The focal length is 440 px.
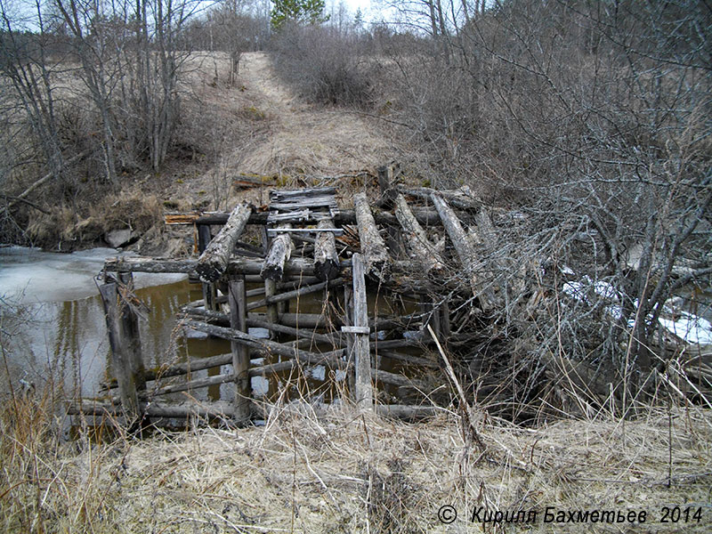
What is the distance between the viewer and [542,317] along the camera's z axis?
12.6ft

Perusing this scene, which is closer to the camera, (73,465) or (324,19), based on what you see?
(73,465)

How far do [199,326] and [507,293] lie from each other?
3795 mm

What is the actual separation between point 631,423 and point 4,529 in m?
3.58

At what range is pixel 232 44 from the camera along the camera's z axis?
25.0 meters

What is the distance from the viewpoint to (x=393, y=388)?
6645mm

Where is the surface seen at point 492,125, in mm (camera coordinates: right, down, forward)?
(3089, -3210, 10008)

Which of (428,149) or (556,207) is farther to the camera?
(428,149)

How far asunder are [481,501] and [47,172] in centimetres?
1813

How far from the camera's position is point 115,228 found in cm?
1462

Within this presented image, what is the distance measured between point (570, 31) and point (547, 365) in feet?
28.8

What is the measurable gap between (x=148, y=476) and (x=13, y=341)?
7261 millimetres

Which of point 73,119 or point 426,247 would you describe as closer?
point 426,247

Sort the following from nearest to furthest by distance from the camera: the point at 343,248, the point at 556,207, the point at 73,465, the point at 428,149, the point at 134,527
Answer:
the point at 134,527, the point at 73,465, the point at 556,207, the point at 343,248, the point at 428,149

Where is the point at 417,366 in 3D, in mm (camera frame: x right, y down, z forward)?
(861, 1381, 6160)

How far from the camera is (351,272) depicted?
485cm

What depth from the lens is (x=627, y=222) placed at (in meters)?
4.16

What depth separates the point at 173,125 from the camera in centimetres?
1800

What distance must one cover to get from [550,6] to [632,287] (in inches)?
314

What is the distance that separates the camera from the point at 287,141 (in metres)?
16.8

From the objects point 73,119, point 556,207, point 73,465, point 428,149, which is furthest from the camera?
point 73,119

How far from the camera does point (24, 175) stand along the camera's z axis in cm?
1534

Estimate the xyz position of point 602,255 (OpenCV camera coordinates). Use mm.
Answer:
(2526, -114, 4543)
